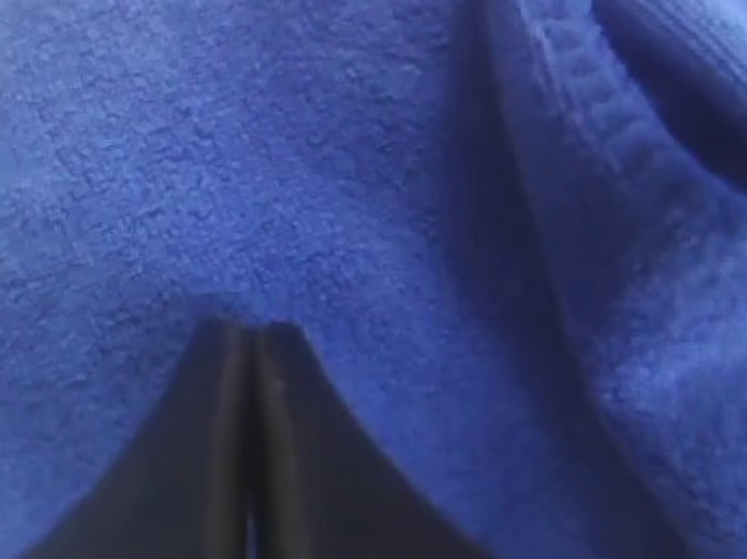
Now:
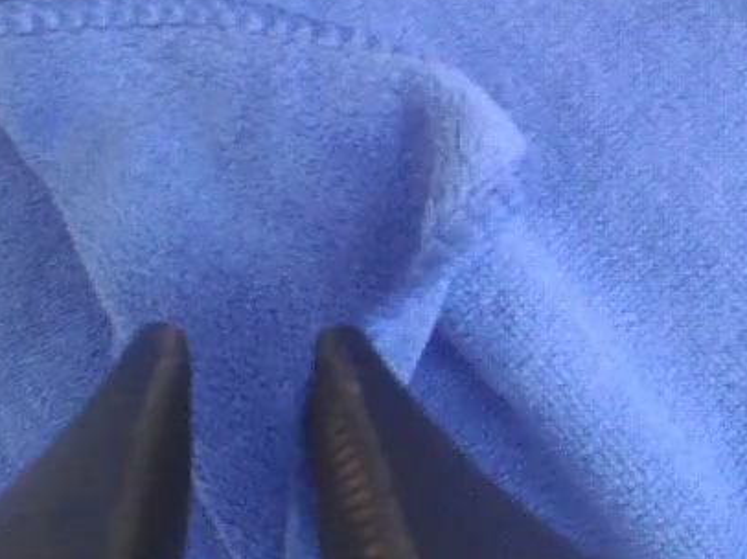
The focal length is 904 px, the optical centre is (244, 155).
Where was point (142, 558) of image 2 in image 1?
on the gripper
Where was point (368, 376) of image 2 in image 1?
on the gripper
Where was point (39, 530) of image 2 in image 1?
on the gripper
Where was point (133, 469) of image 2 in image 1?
on the gripper
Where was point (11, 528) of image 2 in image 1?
on the gripper
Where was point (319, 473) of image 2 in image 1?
on the gripper
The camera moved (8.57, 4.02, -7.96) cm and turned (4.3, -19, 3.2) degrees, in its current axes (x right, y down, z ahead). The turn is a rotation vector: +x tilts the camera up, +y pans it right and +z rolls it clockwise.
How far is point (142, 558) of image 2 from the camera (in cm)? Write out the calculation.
Match in image 1: it moves with the camera, so can't triangulate
Depth: about 7.5 cm
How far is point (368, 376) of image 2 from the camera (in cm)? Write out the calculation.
Match in image 1: it moves with the camera, so can't triangulate
Depth: about 10.0 cm
